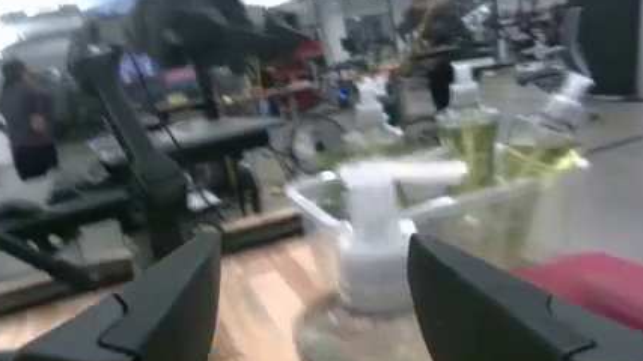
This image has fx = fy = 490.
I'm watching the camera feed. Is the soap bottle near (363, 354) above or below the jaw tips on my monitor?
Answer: Below.
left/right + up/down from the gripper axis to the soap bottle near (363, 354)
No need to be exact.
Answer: Right by 2 centimeters and down by 5 centimeters.
